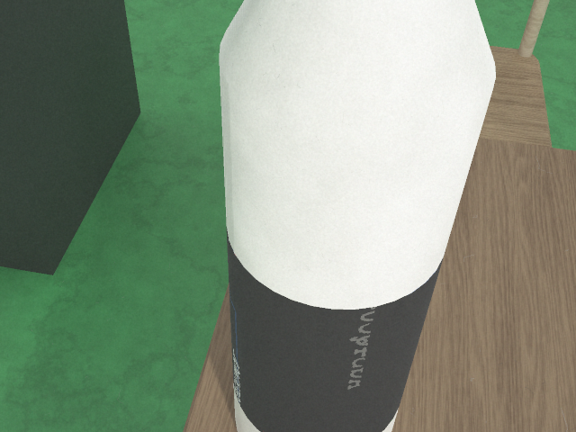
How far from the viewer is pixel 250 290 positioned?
265 millimetres

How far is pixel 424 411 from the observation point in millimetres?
392

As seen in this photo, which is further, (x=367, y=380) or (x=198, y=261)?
(x=198, y=261)

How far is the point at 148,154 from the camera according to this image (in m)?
1.864

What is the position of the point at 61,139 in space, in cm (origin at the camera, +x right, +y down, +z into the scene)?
(-48.8, -16.4, 150.1)

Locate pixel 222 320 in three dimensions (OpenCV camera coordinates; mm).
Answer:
(-40, 65, 431)

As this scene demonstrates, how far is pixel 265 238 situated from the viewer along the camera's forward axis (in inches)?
9.29

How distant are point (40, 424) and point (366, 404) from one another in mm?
1175

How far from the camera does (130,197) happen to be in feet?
5.736

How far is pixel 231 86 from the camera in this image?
208 mm

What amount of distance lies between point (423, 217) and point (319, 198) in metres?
0.037

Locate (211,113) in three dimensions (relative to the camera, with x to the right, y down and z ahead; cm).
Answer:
(-22.0, -29.2, 199.4)

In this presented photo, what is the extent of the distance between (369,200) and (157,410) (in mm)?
1231

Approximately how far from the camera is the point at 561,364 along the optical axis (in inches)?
16.42

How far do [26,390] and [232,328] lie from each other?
1200 millimetres

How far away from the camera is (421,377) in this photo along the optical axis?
0.408m

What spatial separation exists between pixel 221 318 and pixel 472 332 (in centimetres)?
15.5

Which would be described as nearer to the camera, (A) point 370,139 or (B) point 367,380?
(A) point 370,139

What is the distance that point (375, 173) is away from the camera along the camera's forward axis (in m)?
0.201

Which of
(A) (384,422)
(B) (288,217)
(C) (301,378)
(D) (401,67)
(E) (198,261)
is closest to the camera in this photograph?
(D) (401,67)

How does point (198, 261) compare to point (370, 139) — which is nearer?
point (370, 139)

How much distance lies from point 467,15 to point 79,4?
4.719ft

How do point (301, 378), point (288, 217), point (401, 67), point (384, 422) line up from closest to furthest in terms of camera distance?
1. point (401, 67)
2. point (288, 217)
3. point (301, 378)
4. point (384, 422)
